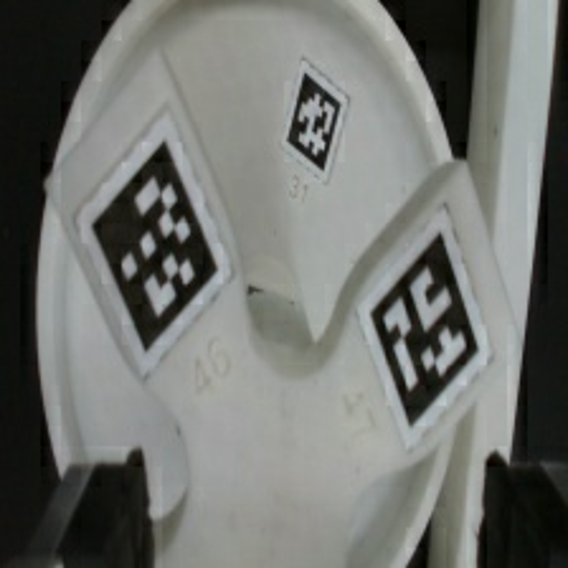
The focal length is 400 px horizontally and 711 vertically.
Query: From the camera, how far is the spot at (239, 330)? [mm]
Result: About 93mm.
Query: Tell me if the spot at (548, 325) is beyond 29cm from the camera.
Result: no
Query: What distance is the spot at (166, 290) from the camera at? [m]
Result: The camera is 0.091m from the spot at (166, 290).
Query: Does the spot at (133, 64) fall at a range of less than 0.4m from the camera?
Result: yes
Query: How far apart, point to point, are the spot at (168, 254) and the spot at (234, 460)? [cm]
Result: Straight line: 3.1cm.
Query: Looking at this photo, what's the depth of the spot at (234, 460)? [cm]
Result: Estimated at 9.6cm.
